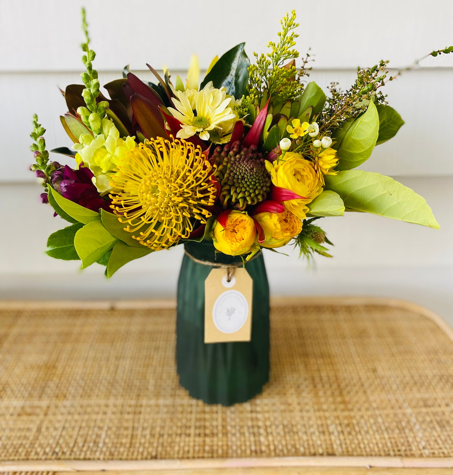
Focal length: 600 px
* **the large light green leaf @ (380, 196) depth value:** 526 millimeters
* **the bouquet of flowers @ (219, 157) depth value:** 523 millimeters
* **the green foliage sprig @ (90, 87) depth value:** 518 millimeters
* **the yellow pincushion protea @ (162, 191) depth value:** 511 millimeters
